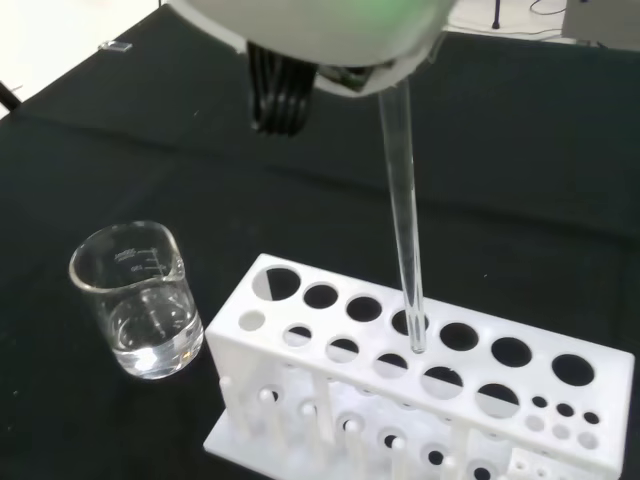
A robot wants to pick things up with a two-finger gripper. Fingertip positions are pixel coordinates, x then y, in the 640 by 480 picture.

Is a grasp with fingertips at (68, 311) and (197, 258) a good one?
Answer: Yes

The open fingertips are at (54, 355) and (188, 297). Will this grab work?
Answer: No

